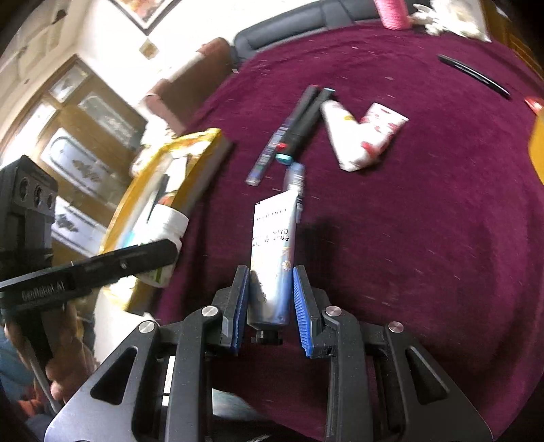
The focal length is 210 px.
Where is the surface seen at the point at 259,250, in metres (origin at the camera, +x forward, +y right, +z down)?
(0.132, -0.006, 0.018)

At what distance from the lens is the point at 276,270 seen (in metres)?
0.118

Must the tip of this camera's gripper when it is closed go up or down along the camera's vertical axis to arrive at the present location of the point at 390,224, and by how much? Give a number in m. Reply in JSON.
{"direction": "up", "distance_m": 0.035}

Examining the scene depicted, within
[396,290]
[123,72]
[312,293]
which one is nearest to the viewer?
[312,293]

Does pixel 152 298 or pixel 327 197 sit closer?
pixel 327 197

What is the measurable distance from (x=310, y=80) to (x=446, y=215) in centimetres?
31.9

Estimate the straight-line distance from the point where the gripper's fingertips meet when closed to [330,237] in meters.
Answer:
0.061

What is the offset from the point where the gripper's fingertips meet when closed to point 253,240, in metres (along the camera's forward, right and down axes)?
(0.009, -0.012, -0.025)

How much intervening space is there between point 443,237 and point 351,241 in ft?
0.239

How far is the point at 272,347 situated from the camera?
13.7 cm

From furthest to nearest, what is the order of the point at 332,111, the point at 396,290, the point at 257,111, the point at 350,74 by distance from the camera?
the point at 257,111 → the point at 350,74 → the point at 332,111 → the point at 396,290

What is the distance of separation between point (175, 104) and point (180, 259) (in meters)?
1.367

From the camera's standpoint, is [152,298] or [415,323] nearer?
[415,323]

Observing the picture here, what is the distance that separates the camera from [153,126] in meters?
2.211

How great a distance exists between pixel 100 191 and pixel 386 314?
3269 mm

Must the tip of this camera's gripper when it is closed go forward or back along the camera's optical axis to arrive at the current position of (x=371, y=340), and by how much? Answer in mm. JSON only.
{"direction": "back", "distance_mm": 65}

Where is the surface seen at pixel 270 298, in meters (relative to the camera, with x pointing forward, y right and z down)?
(0.110, 0.000, 0.041)

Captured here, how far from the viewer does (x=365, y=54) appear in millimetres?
276

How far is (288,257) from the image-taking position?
0.401 ft

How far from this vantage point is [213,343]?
6.5 centimetres

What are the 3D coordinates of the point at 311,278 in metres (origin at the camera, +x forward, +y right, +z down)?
(0.151, 0.031, 0.042)

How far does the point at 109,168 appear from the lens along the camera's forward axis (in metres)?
2.309

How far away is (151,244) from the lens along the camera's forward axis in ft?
0.435

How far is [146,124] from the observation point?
2.704 meters

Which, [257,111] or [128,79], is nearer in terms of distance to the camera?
[257,111]

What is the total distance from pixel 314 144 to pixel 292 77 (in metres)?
0.244

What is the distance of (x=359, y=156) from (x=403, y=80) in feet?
0.617
